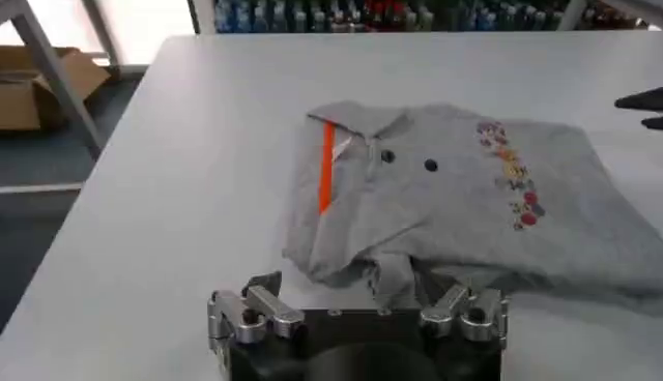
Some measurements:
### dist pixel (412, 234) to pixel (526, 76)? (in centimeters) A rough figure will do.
Approximately 41 centimeters.

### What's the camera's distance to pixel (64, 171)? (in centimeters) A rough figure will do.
The depth is 141 centimeters.

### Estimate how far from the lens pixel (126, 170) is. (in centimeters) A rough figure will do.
Roughly 34 centimeters.

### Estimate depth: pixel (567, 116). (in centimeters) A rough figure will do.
About 45 centimeters from the camera.

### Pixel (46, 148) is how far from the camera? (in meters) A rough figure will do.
1.51 meters.

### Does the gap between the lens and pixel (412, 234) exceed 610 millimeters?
nope

